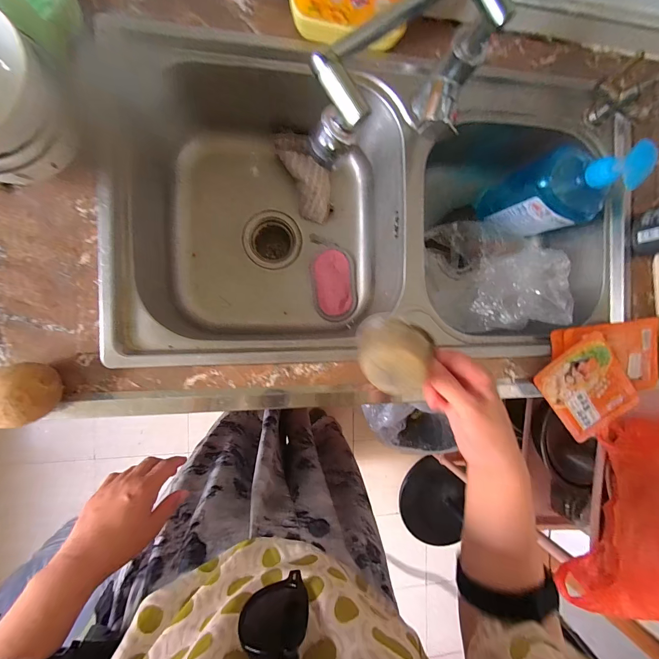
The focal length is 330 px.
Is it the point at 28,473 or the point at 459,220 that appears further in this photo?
the point at 28,473

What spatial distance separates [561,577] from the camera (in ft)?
2.137

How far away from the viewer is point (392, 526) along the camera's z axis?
1.284 meters

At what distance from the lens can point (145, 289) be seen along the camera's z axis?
43.5cm

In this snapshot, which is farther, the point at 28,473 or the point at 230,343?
the point at 28,473

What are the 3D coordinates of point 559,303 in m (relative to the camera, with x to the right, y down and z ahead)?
(0.366, -0.042, 0.519)

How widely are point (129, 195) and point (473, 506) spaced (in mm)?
533

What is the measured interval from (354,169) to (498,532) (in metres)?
0.579

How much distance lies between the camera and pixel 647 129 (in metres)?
0.536

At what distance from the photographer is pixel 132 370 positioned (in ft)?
1.344

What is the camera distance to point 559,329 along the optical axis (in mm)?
513

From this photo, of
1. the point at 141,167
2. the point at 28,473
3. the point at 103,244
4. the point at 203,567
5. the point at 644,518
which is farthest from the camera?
the point at 28,473

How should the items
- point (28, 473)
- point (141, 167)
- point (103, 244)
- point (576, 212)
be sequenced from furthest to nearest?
point (28, 473) > point (576, 212) > point (141, 167) > point (103, 244)

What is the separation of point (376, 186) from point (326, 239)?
0.133 m

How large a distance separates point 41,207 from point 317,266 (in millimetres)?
404

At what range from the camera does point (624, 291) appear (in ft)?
1.754

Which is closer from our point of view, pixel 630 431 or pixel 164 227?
pixel 164 227

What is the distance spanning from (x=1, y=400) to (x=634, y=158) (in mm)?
748

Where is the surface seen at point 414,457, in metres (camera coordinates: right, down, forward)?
(0.332, 0.503, 1.283)

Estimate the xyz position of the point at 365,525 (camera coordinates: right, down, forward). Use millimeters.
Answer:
(54, 295, 492)

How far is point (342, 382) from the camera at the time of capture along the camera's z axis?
1.498 ft

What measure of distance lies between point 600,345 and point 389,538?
112.0 centimetres

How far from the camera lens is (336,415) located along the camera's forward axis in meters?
1.234
